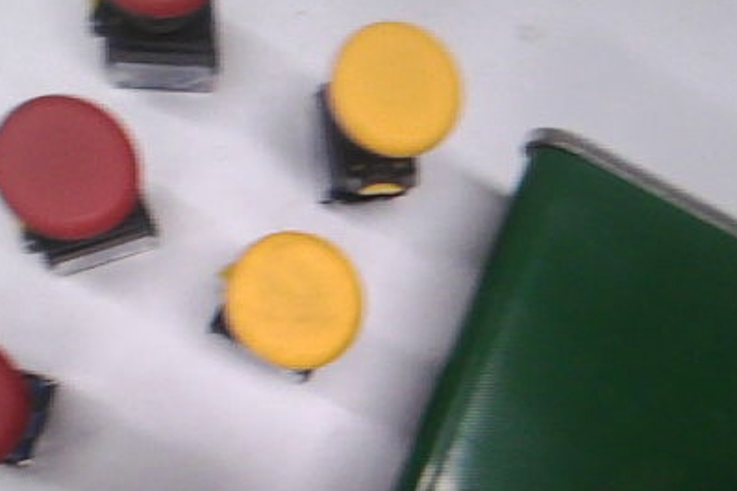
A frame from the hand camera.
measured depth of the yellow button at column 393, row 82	255 mm
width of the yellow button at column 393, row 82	37 mm
